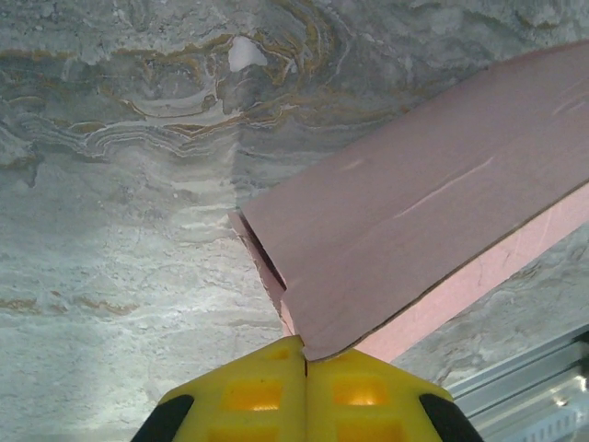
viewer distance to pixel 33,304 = 205mm
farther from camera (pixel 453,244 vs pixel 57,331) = pixel 57,331
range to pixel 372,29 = 219mm
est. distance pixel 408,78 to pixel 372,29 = 39mm
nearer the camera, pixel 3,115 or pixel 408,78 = pixel 3,115
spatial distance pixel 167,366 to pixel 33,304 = 87mm
